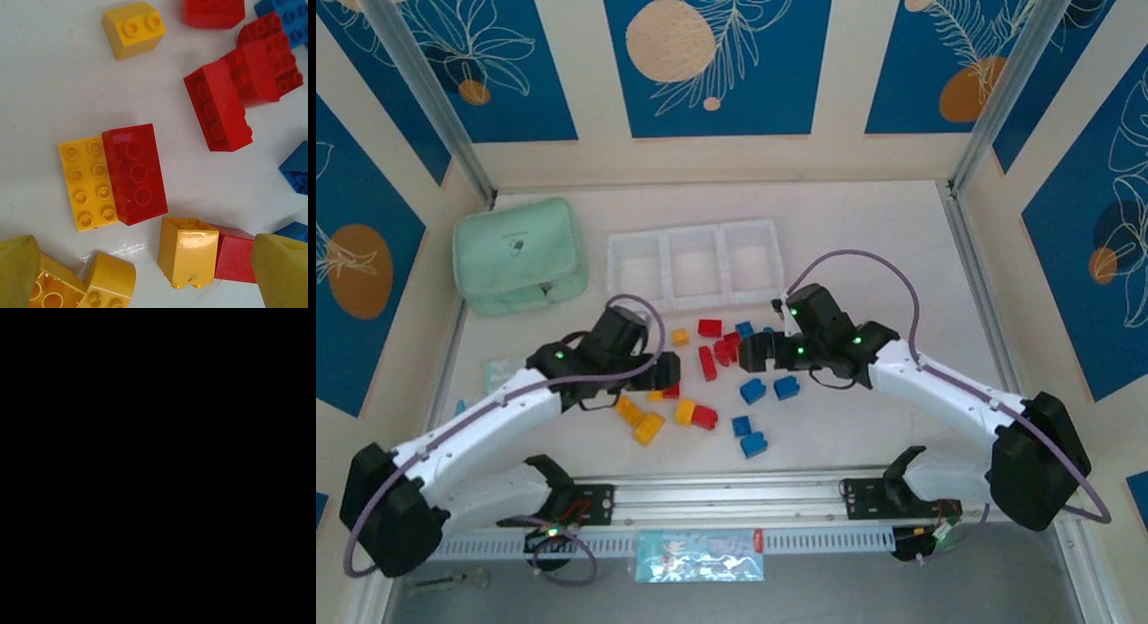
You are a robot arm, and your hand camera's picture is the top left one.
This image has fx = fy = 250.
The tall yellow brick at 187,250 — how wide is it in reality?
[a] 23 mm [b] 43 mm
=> b
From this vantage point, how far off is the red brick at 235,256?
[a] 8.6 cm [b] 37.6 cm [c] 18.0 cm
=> c
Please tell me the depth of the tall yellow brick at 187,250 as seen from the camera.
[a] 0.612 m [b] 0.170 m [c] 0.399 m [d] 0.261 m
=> b
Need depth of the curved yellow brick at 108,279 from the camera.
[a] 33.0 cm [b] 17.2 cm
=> b
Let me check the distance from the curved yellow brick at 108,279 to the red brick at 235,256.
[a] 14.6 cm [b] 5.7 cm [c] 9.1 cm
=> c
